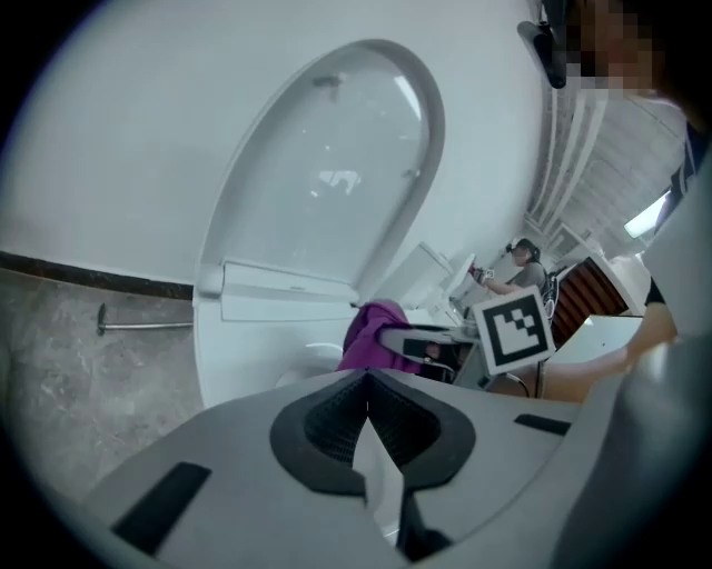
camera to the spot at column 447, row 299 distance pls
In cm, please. 159.8 cm
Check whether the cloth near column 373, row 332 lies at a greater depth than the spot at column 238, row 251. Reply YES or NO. NO
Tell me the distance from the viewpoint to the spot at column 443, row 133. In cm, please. 30.0 cm
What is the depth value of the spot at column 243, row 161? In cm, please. 16.5 cm
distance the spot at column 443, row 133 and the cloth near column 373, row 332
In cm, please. 46.4 cm
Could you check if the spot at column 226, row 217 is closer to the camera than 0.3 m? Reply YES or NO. YES
